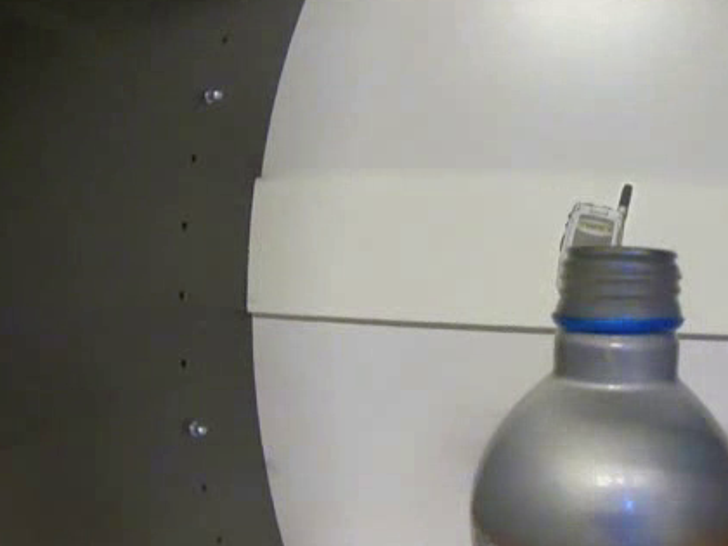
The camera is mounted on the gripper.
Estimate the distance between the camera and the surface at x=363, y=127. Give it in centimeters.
26.8 cm
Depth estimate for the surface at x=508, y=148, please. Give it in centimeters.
23.5 cm
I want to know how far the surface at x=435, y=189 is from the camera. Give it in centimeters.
24.5 cm
